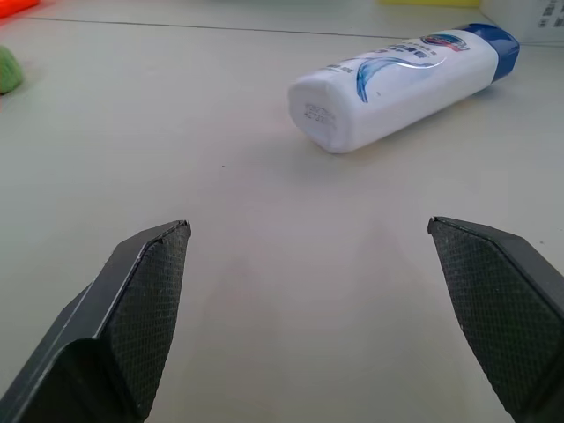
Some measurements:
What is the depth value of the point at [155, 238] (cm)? 7.8 centimeters, roughly.
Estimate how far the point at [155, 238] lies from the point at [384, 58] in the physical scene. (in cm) I get 14.0 centimeters.
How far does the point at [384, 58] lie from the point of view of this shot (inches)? It's about 6.5 inches away.
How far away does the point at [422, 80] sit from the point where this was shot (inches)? 6.5 inches from the camera.
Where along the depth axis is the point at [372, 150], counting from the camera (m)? The point at [372, 150] sits about 0.167 meters away.
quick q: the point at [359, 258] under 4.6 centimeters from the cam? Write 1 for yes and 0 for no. 0
